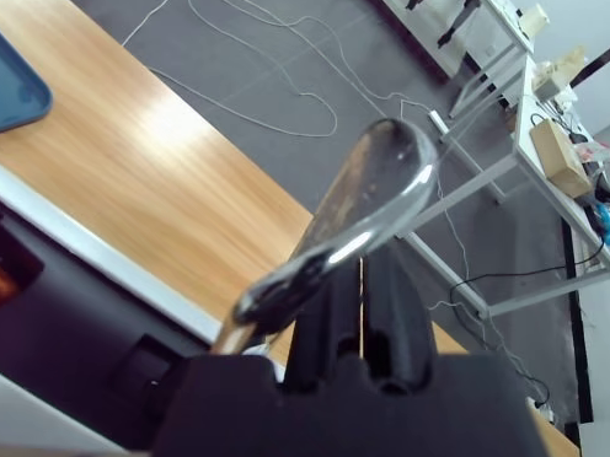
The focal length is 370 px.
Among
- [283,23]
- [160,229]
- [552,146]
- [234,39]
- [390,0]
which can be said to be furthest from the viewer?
[390,0]

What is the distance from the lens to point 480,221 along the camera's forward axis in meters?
2.519

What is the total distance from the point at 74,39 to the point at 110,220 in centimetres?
25.0

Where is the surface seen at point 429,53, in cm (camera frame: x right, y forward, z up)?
(110.6, 330.4, 154.4)

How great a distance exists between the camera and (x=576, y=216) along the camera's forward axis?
4.434 ft

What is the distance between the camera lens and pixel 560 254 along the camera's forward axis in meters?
3.087

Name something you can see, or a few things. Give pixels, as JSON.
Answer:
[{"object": "silver lever", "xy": [344, 220]}]

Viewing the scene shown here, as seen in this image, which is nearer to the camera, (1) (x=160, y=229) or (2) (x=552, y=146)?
(1) (x=160, y=229)

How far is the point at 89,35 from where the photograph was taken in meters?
0.512

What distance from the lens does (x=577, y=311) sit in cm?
263.5

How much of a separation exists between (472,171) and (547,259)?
102.4 centimetres

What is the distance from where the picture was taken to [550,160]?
1.348 meters

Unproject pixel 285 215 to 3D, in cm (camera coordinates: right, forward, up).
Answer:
(-2.7, 53.6, 1.8)

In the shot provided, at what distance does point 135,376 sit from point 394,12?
3725 mm

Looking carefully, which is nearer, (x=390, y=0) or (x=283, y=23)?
(x=283, y=23)

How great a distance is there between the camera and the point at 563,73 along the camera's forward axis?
1835 mm

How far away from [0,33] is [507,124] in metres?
4.256

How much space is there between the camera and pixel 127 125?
47.5 cm
